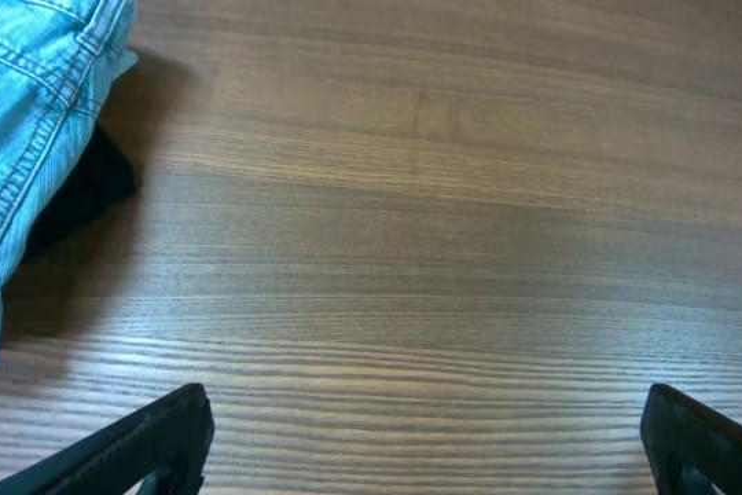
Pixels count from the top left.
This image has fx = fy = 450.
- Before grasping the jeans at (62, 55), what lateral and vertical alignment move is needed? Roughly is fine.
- left 214 millimetres, up 60 millimetres
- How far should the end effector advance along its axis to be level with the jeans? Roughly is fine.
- approx. 208 millimetres
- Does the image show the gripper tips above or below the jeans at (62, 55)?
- below
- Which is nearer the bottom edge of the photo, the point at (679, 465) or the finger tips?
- the point at (679, 465)
